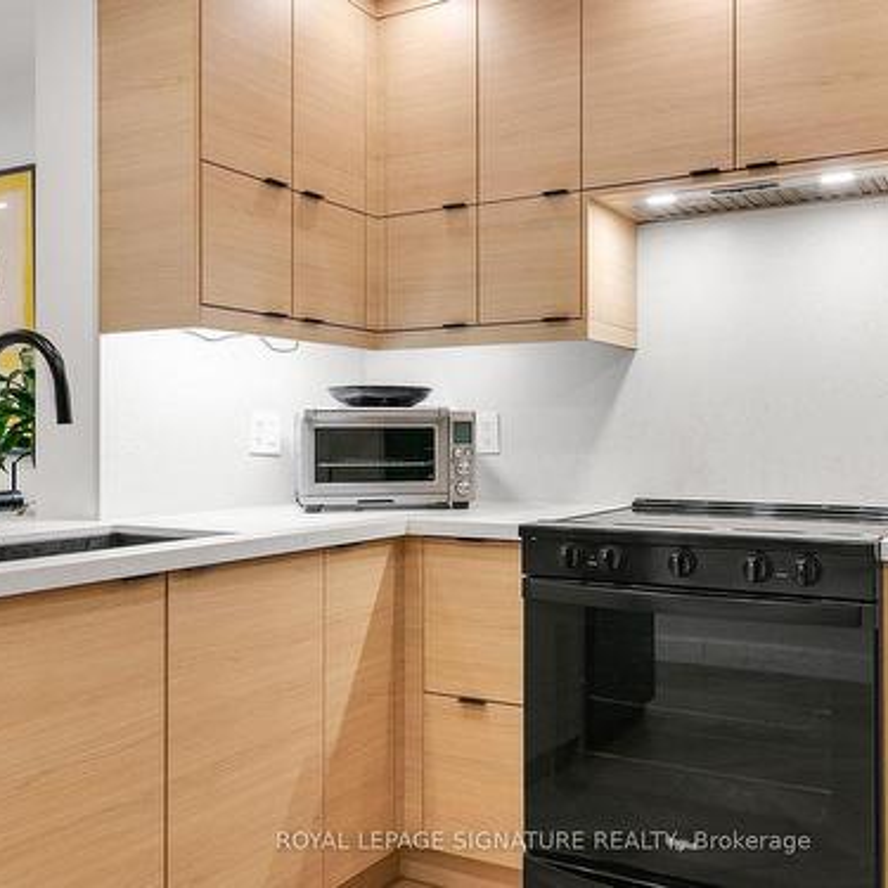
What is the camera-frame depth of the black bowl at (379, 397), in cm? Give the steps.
Edge pixels: (330, 394), (430, 394)
Real size across the view: about 28.7 cm
Apparent size = 430 - 330 = 100 px
Focal length: about 920 px
Depth = focal length * real size / apparent size = 920 * 28.7 / 100 = 264.0 cm
